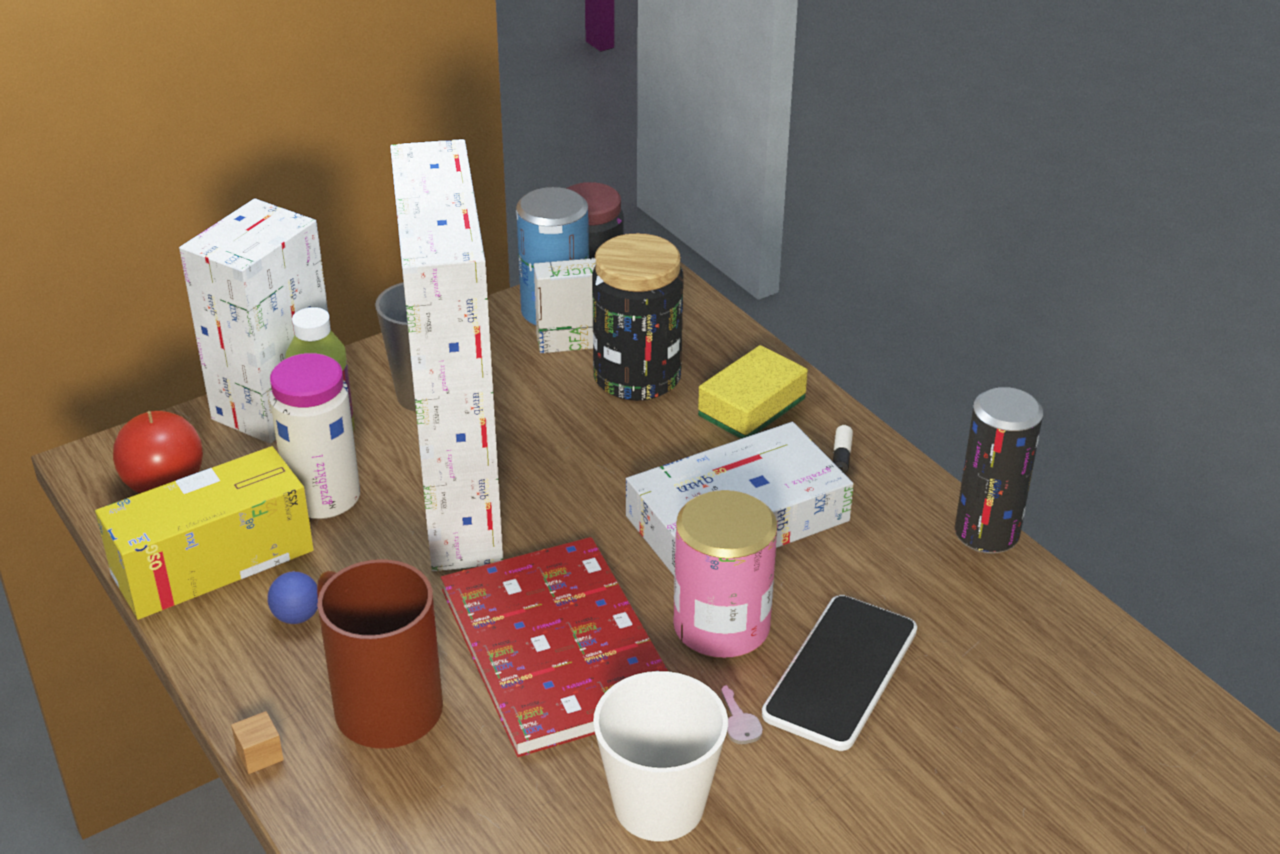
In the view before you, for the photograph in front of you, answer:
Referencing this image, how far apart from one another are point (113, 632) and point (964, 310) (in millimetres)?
1731

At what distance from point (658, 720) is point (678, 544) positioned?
137 millimetres

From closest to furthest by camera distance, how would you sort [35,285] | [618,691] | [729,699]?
[618,691] → [729,699] → [35,285]

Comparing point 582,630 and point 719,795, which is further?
point 582,630

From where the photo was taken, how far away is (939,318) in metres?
3.158

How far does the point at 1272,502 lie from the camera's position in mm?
2751

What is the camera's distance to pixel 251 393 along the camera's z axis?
1465 mm

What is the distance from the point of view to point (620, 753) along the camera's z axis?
1.174 meters

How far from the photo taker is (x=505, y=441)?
1496mm

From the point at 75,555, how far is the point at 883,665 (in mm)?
1081

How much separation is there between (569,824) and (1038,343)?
2120 mm

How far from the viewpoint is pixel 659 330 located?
1495 mm

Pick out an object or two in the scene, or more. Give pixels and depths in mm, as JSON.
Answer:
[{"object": "box", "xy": [250, 305], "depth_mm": 1405}, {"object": "cup", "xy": [660, 738], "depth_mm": 1186}]

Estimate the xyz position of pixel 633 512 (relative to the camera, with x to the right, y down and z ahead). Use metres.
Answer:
(-0.005, 0.070, 1.401)

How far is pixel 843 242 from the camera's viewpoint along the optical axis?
3365mm

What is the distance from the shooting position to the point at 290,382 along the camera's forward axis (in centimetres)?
134.2

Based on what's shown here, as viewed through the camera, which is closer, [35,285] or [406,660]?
[406,660]

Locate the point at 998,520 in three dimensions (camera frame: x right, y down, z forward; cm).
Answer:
(28.4, 7.4, 135.8)
